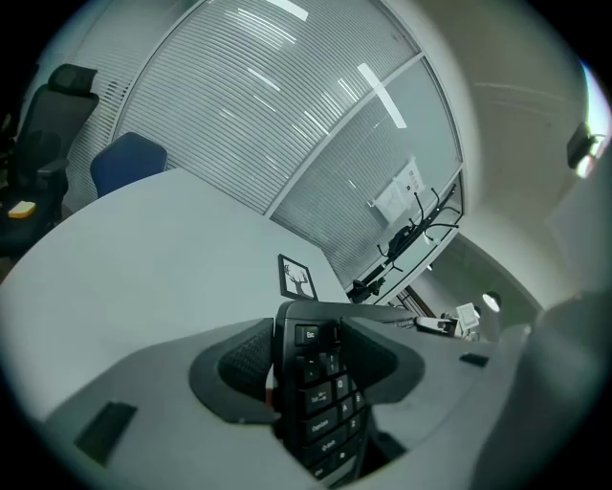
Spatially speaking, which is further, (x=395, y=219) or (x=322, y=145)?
(x=395, y=219)

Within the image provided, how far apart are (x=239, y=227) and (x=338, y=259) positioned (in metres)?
0.869

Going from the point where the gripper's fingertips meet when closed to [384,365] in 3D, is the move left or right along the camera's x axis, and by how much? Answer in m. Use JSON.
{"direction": "right", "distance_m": 0.033}

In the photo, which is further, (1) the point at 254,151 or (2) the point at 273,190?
(2) the point at 273,190

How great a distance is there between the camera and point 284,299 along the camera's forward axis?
1.337 ft

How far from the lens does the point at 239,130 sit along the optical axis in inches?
21.45

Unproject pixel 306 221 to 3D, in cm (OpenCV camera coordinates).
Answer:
(0.5, -15.2, 92.5)

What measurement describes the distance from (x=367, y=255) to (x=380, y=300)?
1.010 meters

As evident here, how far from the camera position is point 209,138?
1.715 feet

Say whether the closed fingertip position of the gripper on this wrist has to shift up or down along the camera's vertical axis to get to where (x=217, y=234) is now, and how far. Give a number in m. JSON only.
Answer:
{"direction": "up", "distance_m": 0.085}

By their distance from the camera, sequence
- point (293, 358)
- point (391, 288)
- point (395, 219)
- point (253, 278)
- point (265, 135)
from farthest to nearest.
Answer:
point (391, 288)
point (395, 219)
point (265, 135)
point (253, 278)
point (293, 358)

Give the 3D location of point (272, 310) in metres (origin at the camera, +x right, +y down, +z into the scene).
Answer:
(-0.086, 0.169, 0.345)

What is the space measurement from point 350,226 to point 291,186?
0.523m

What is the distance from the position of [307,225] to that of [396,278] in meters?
1.562

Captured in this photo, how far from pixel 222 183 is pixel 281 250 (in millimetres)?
482

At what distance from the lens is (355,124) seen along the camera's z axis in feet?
2.100

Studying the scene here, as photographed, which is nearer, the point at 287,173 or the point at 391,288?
the point at 287,173

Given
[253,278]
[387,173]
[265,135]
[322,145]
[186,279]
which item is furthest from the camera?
[387,173]

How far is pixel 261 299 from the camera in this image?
0.352m

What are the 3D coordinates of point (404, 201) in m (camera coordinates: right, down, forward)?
(0.775, -0.343, 0.981)

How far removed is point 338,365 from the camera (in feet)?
0.317

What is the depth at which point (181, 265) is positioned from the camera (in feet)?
0.840

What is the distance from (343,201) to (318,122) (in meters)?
0.485

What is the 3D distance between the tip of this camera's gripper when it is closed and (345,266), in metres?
1.210

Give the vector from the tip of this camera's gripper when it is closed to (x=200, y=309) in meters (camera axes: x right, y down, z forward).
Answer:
(-0.207, 0.069, 0.114)

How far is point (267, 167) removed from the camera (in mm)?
685

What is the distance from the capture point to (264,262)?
18.87 inches
